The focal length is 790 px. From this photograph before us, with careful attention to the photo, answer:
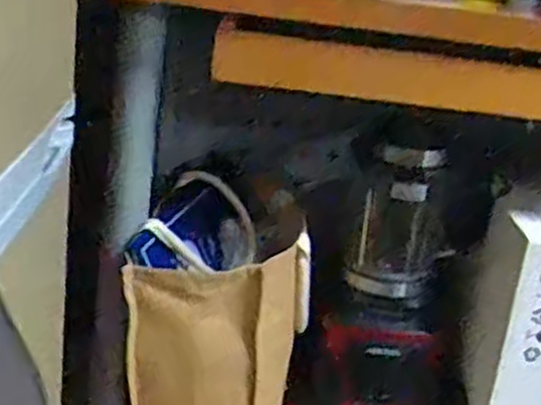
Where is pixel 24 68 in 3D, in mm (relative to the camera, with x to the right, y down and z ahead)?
(-237, -129, 765)

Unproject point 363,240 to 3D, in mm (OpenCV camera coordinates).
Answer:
(137, 56, 1168)

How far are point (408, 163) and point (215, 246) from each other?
32.0cm

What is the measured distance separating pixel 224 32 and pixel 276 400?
524 mm

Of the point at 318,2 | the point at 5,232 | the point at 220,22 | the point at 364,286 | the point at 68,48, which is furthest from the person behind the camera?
the point at 364,286

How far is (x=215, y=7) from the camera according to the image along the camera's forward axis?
106.3cm

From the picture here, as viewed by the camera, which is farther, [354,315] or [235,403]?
[354,315]

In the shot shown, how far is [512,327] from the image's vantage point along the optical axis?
110.1 centimetres

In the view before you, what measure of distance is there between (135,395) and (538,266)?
1.818 feet

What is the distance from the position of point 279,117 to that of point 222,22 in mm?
159

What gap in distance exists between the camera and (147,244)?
1.03 meters

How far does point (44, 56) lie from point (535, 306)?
0.69 m

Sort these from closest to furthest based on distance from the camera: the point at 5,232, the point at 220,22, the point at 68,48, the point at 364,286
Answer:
the point at 5,232 → the point at 68,48 → the point at 220,22 → the point at 364,286

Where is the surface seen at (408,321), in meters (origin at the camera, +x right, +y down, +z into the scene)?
(0.207, 0.177, 1.186)

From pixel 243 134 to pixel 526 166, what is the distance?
41.8 cm

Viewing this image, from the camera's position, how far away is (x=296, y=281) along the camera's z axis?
107.2 centimetres

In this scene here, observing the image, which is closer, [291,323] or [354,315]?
[291,323]

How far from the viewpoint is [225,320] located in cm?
99.6

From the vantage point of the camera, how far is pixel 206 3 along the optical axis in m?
1.06

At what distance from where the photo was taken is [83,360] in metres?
1.10

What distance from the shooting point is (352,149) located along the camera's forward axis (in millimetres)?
1114

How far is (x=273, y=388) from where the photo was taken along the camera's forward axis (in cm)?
114.1

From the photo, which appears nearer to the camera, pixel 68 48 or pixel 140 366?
pixel 68 48
